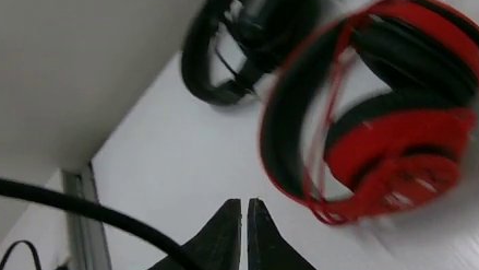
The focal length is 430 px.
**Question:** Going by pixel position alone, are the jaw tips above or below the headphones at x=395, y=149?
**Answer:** Below

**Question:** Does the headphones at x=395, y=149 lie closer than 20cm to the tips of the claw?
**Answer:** Yes

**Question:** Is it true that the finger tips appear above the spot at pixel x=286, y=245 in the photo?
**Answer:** Yes

